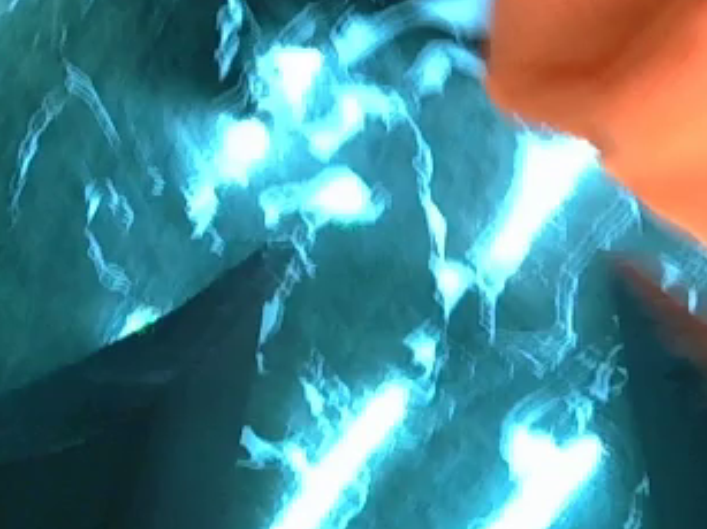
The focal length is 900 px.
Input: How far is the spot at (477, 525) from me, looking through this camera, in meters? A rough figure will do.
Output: 0.25 m
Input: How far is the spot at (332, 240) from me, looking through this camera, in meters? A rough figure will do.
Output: 0.19 m
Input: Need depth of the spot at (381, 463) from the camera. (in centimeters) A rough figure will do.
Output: 23 cm
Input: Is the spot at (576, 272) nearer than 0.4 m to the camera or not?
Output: yep
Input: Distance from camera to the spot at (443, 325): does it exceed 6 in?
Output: yep
